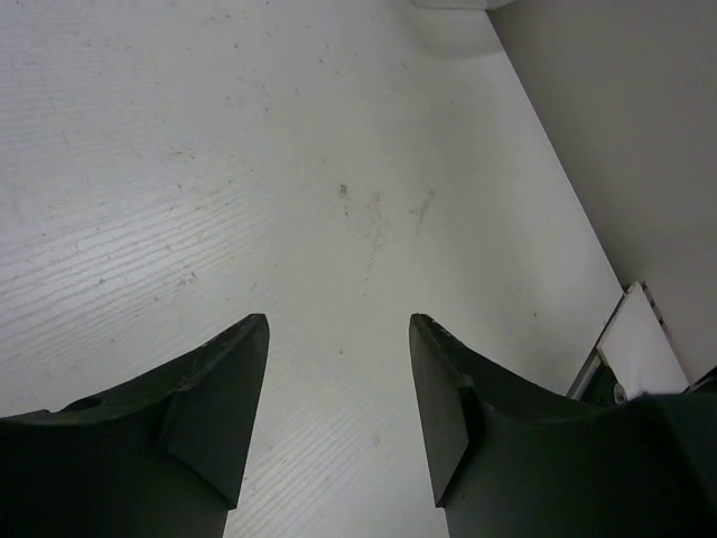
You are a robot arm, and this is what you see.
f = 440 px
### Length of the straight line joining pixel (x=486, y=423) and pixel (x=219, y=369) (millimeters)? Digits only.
61

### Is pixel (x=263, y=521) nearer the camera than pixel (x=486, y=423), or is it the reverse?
pixel (x=486, y=423)

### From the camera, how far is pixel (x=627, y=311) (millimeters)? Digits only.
564

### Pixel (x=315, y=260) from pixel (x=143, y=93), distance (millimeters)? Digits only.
139

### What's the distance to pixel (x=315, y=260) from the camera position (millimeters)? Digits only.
288

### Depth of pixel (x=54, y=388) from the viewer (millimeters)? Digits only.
185

